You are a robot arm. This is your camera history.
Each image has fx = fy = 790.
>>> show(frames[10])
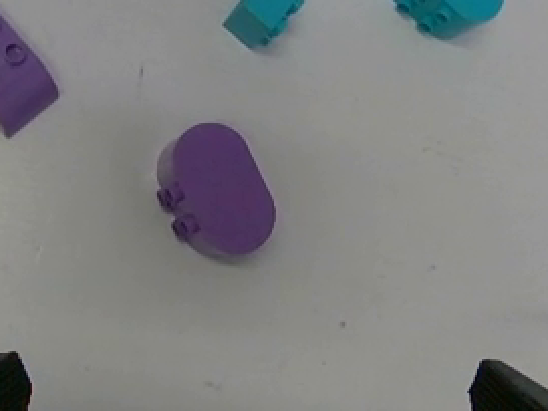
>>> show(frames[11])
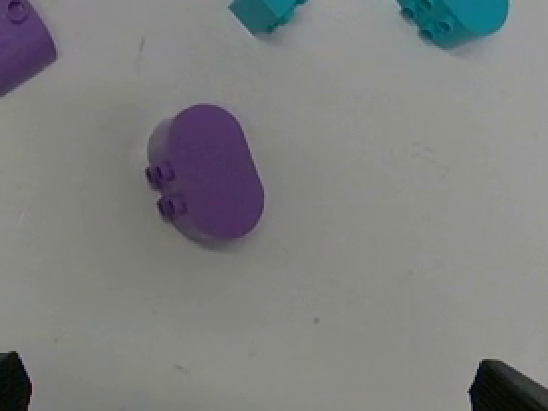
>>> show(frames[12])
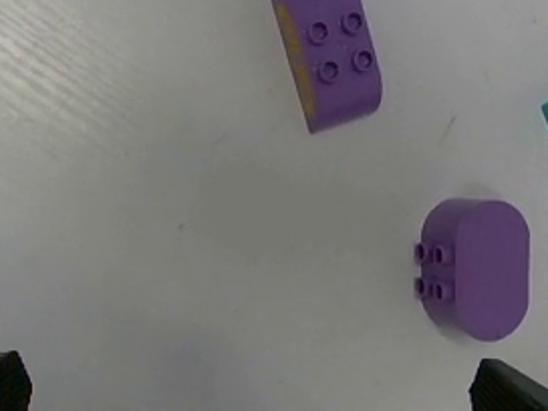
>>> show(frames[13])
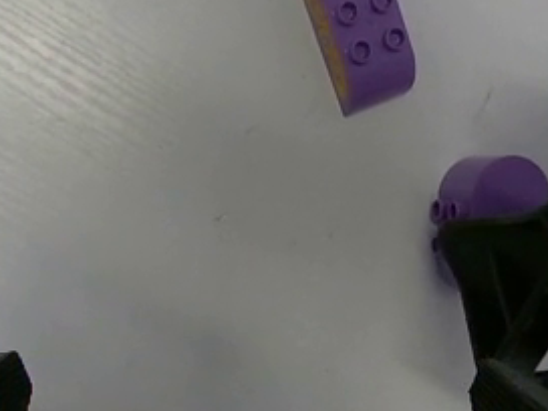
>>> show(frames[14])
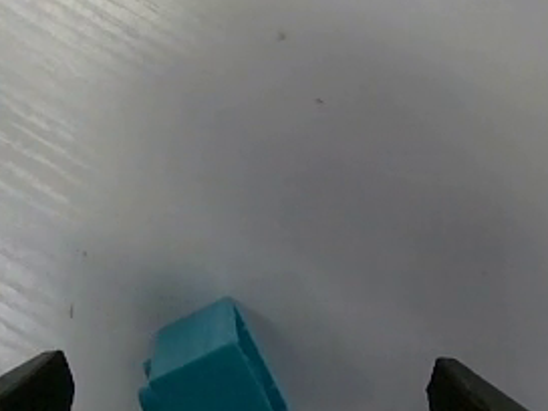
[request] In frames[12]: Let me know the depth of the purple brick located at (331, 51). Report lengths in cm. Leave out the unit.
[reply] 32.8
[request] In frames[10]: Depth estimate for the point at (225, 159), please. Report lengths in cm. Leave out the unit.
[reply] 36.3
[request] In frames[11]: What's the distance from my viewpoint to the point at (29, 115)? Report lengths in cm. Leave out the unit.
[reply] 35.5
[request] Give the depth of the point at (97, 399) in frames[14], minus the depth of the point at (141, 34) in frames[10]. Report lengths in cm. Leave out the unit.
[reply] -20.8
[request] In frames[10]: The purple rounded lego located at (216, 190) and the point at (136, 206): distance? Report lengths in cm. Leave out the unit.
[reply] 4.3
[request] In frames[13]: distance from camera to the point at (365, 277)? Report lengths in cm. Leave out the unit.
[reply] 34.7
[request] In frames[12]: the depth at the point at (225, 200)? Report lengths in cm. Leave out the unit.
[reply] 33.6
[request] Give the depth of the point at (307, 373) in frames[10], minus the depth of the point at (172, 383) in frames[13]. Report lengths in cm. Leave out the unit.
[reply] 7.4
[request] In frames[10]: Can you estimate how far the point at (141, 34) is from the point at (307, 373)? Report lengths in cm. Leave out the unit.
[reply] 18.6
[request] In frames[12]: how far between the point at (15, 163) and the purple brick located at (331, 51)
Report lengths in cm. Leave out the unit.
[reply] 13.4
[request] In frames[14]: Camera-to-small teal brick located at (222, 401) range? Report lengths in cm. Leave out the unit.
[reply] 15.2
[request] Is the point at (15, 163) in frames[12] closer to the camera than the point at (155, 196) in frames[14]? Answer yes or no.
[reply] No
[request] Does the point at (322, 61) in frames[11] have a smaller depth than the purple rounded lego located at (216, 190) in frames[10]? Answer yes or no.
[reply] No
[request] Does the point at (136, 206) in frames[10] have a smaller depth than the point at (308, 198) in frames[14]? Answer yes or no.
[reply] No
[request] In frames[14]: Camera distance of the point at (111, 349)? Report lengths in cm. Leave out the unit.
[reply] 17.7
